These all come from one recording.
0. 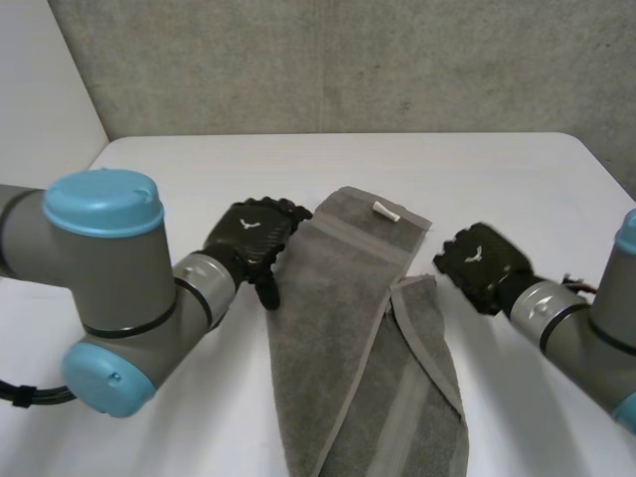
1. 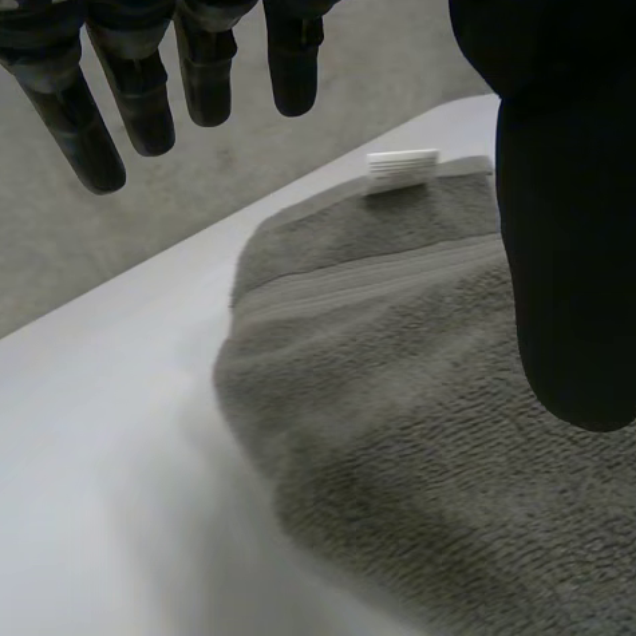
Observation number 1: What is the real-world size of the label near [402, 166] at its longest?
~1.8 in

